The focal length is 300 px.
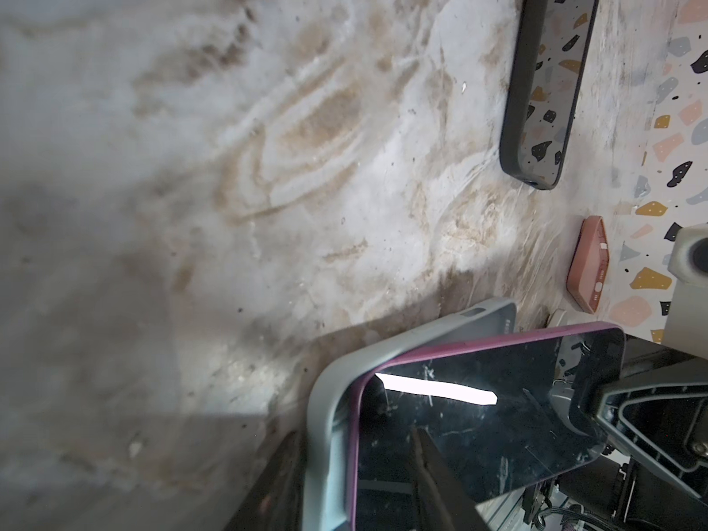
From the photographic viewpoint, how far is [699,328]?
175 millimetres

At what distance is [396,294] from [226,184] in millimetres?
72

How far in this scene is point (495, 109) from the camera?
0.146 metres

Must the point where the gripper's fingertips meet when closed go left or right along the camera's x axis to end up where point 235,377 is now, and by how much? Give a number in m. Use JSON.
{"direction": "left", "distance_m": 0.031}

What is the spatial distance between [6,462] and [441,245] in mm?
135

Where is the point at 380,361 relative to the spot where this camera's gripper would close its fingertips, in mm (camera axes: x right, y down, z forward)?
(8, -26, 4)

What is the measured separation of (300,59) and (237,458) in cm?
10.0

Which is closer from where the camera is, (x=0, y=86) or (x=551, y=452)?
(x=0, y=86)

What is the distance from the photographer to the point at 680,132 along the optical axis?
527 mm

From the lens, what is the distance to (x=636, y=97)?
0.380 m

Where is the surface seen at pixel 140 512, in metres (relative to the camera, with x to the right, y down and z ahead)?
(-0.049, 0.053, 0.066)

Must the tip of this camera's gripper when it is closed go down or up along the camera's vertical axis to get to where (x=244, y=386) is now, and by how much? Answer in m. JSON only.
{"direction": "up", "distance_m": 0.024}

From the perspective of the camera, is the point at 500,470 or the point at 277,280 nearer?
the point at 277,280

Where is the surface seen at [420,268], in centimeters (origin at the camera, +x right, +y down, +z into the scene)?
(2.8, 0.2, 12.4)

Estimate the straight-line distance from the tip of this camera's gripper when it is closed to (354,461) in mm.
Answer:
5

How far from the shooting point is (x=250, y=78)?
70 millimetres

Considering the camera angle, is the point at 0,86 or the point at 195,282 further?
the point at 195,282

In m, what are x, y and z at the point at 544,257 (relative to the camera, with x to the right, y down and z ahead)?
(0.150, -0.005, 0.233)

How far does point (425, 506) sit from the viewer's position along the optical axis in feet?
0.245

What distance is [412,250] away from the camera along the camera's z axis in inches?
4.69

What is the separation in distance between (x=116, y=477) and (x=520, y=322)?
23.8 centimetres

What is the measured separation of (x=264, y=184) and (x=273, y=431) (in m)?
0.066

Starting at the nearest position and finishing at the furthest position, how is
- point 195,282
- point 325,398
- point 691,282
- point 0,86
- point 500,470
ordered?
point 0,86
point 195,282
point 325,398
point 500,470
point 691,282

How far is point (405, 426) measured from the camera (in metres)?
0.104

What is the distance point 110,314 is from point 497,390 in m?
0.135

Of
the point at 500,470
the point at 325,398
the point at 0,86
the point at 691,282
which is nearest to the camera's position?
the point at 0,86

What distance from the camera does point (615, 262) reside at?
50.7cm
